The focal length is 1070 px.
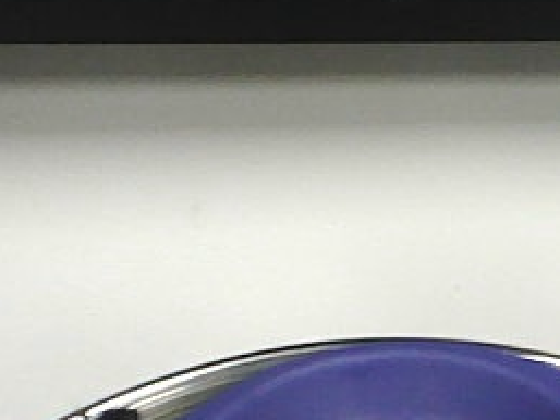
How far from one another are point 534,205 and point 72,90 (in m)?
0.183

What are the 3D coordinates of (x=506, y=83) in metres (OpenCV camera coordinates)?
(0.088, -0.049, 0.411)

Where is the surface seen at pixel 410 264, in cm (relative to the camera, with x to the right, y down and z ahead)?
(5.2, 2.2, 42.8)

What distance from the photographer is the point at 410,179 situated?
1.372ft

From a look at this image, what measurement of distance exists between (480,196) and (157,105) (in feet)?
0.427

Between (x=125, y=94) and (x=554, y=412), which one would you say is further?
(x=125, y=94)

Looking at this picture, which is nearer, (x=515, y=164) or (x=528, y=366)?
(x=528, y=366)

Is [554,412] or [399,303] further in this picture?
[399,303]

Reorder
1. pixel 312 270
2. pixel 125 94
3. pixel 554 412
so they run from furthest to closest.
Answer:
1. pixel 312 270
2. pixel 125 94
3. pixel 554 412

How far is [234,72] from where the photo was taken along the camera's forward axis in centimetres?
40.0

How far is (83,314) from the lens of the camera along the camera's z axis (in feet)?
1.379

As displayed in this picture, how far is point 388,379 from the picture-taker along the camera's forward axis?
0.109 meters

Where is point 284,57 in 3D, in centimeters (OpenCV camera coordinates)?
(0.2, -5.7, 40.0)

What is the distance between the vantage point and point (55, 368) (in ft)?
1.396

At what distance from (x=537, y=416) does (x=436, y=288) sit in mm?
331

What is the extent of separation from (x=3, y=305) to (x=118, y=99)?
89 millimetres

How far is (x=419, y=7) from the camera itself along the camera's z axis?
33.0 cm

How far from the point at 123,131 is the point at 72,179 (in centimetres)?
2.5

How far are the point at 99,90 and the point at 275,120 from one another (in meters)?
0.064

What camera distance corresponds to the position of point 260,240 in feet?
1.375

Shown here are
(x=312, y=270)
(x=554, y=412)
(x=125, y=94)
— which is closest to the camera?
(x=554, y=412)

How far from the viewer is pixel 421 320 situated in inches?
17.16

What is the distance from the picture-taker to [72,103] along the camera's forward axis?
0.397 metres
